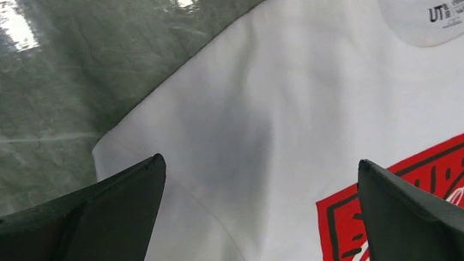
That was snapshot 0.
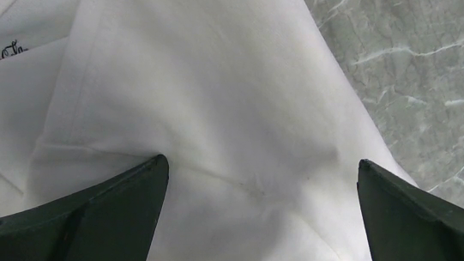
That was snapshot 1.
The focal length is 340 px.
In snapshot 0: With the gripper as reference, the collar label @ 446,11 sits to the right.
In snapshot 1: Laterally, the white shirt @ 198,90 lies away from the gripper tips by 2.7 cm left.
